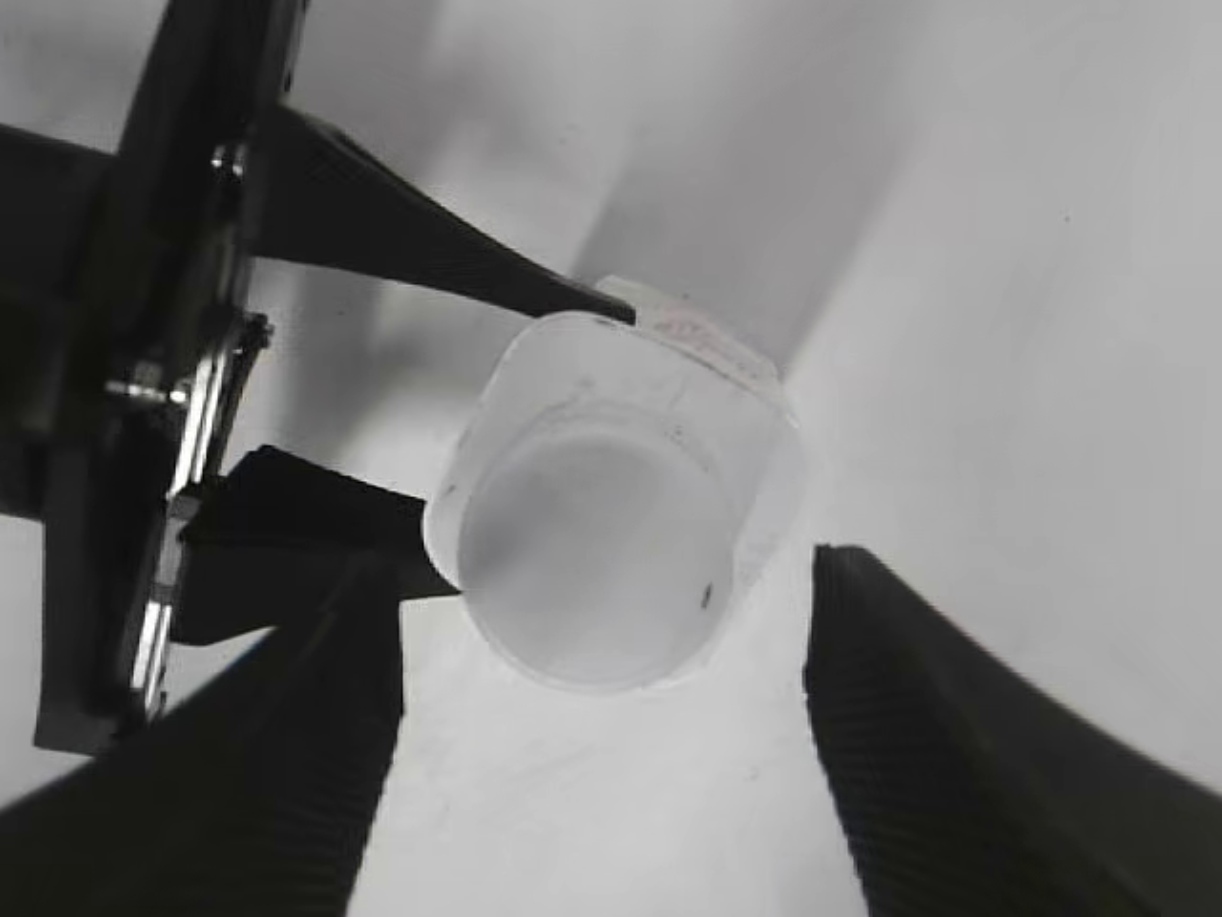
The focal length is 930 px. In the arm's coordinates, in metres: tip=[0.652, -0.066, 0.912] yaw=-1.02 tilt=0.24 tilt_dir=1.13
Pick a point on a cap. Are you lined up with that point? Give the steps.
Cap: at (590, 553)
Going straight down, the gripper lands at: (614, 588)
Gap right in the picture ≈ -0.004 m
Gap up in the picture ≈ 0.006 m
Picture right, in the arm's axes = (cos(yaw), sin(yaw)) = (cos(-1.02), sin(-1.02)) = (0.523, -0.852)
Picture up, in the arm's axes = (-sin(yaw), cos(yaw)) = (0.852, 0.523)
Move = gap right × picture right + gap up × picture up = -0.004 × (0.523, -0.852) + 0.006 × (0.852, 0.523) = (0.003, 0.007) m
Target = tip + move = (0.652, -0.066) + (0.003, 0.007) = (0.655, -0.059) m
Length of the move = √(0.003² + 0.007²) = 0.008 m
Lined up (within 0.02 m)? 0.008 < 0.02, so yes
